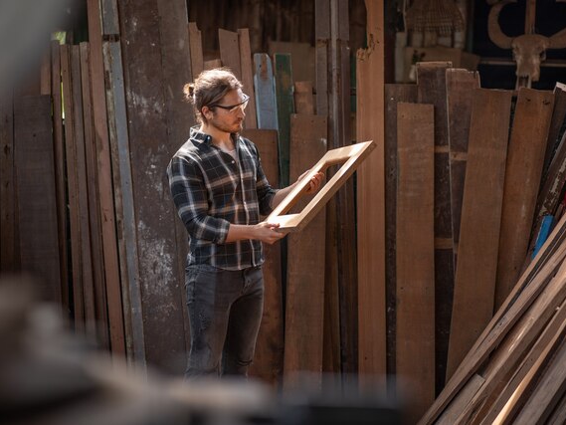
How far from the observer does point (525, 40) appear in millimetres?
8678

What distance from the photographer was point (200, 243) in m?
4.21

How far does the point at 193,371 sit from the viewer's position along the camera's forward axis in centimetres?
427

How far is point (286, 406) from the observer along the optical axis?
0.74 metres

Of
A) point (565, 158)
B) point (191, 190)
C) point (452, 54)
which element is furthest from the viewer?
point (452, 54)

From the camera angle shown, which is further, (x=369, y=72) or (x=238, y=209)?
(x=369, y=72)

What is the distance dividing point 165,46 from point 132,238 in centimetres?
106

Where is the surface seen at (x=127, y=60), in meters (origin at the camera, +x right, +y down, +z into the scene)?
(-0.84, -0.82, 5.26)

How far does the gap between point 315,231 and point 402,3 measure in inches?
176

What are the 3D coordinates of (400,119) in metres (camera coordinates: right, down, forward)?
(0.62, -0.49, 5.17)

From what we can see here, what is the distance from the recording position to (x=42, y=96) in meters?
5.61

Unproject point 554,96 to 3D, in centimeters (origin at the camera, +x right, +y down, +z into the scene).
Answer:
(141, -61, 506)

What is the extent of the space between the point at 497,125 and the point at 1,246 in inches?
116

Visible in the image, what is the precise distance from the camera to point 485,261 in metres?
5.10

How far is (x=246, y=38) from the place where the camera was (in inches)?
209

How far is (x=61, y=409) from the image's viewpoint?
60 centimetres

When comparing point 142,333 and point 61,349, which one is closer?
point 61,349

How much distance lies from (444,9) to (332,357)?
434cm

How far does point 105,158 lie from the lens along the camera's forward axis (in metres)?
5.42

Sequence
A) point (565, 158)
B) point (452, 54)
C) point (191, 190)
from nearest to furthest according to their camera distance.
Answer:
point (191, 190)
point (565, 158)
point (452, 54)

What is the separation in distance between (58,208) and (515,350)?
2.98 metres

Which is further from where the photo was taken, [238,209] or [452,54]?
[452,54]

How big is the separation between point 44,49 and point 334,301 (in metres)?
4.79
